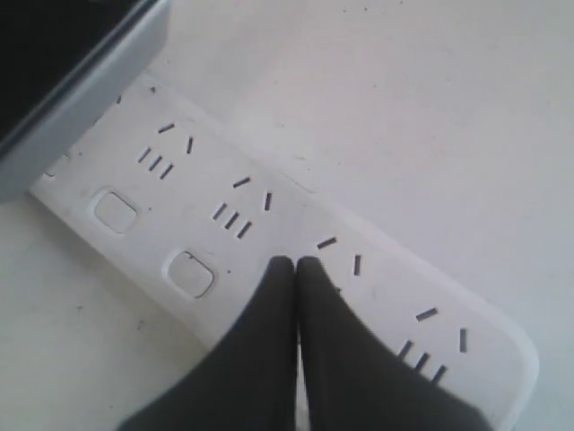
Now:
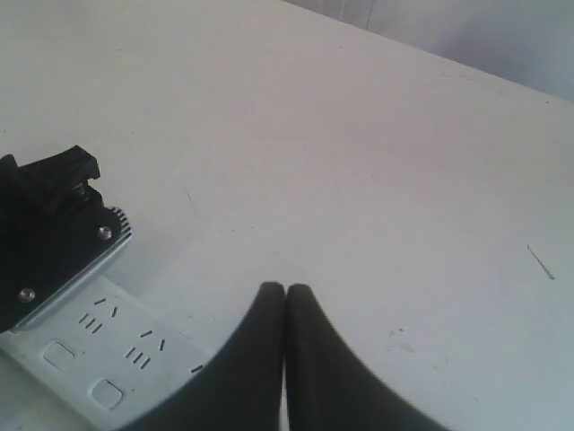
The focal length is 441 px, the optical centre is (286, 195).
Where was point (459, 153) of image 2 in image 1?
out of view
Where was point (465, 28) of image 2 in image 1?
out of view
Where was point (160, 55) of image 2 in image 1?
out of view
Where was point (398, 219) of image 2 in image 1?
out of view
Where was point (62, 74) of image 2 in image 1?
out of view
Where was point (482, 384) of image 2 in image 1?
out of view
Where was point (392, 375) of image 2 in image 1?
out of view
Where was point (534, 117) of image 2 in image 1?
out of view
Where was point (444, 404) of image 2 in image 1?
out of view
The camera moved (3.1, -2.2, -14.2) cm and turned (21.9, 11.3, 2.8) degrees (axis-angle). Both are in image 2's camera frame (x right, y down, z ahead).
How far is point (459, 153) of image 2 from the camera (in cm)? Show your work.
Match in image 1: out of view, so can't triangulate
Depth by eye: about 43.0 cm
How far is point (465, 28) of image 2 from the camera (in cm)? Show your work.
Match in image 1: out of view, so can't triangulate
Depth by eye: about 55.0 cm
